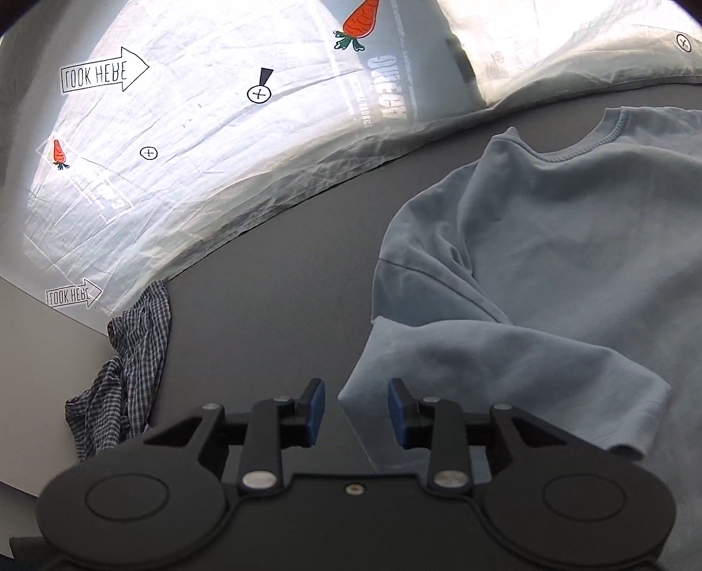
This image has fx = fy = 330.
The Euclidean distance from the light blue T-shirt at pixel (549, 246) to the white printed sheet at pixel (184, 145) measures 44.4 cm.
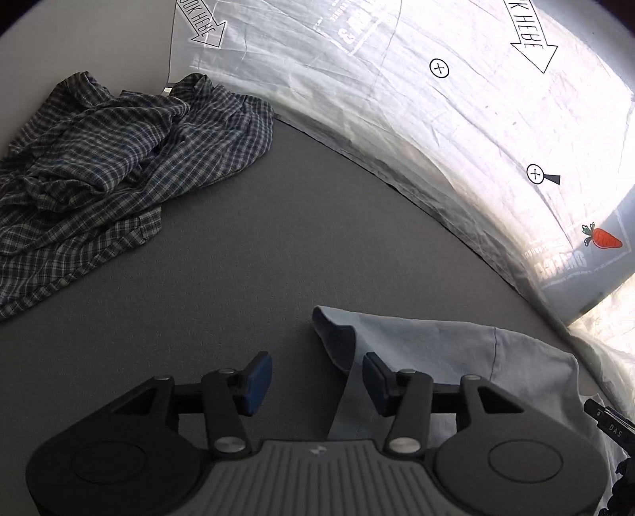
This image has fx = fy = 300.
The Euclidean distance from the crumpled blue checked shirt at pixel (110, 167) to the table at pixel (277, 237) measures 17.0 cm.
